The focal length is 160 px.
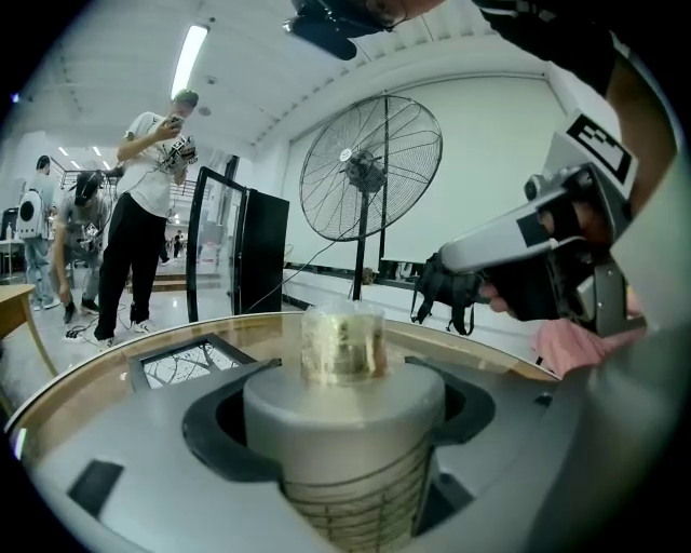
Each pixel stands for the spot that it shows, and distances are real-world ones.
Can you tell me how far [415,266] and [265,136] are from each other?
3.621 meters

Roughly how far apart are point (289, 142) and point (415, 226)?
2670 mm

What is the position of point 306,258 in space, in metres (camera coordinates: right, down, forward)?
(-0.513, -0.237, 2.110)

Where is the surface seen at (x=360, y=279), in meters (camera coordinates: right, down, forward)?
(0.079, 0.014, 0.838)

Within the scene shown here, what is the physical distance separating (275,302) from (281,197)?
6.339 ft

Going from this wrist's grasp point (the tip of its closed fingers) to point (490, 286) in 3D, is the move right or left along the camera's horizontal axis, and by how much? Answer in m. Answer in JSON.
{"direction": "right", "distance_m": 0.115}

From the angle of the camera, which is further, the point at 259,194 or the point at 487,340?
the point at 259,194

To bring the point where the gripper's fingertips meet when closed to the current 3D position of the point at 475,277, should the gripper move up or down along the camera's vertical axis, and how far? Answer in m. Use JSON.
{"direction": "up", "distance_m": 0.050}

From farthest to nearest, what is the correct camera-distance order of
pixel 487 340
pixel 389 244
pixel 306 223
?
pixel 306 223 > pixel 389 244 > pixel 487 340

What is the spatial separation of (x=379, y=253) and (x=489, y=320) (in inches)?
41.30

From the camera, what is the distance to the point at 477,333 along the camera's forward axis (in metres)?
0.850

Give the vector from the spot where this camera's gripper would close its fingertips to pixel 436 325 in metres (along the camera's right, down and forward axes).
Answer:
(0.620, 0.283, 0.893)

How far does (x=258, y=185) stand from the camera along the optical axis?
258.7 cm

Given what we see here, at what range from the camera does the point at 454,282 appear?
3.002 feet

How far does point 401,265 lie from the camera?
1429mm

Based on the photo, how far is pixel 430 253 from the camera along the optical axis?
1250 millimetres

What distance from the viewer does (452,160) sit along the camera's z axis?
1026 millimetres

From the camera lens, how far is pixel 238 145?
2.478 metres

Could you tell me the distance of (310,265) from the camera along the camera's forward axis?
82.66 inches

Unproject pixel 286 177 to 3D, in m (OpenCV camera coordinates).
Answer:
(-0.962, -1.638, 2.367)

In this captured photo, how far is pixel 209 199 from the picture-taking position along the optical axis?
0.745 meters

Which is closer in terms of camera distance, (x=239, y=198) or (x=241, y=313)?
(x=239, y=198)

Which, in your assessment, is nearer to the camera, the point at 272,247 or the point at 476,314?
the point at 476,314

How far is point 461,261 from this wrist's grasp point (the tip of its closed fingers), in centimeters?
9.8

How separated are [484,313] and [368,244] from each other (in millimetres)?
1134

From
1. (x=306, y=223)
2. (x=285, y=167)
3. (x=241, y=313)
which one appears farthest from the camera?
(x=285, y=167)

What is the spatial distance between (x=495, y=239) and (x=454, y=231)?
133.0 cm
